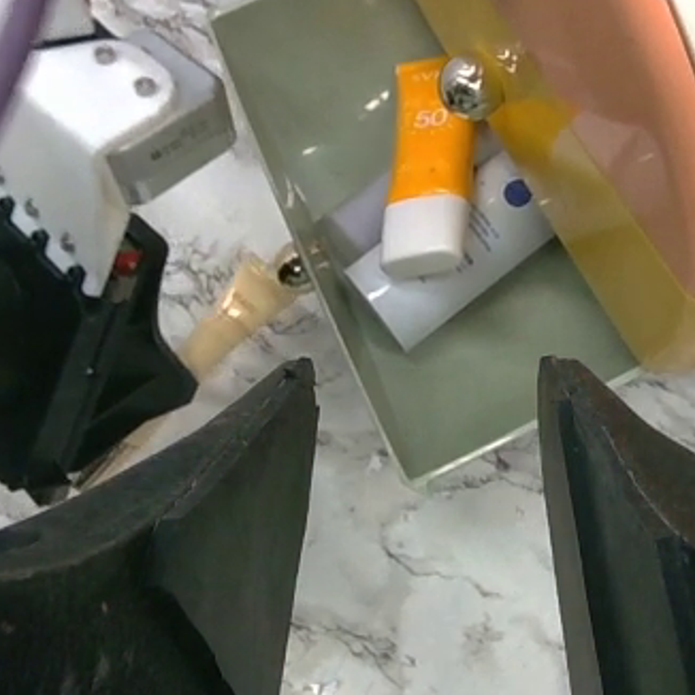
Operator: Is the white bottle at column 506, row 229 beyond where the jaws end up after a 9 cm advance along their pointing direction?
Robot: yes
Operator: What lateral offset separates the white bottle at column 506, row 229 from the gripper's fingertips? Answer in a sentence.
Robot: To be in line with the white bottle at column 506, row 229, the fingertips should slide 2.5 cm right.
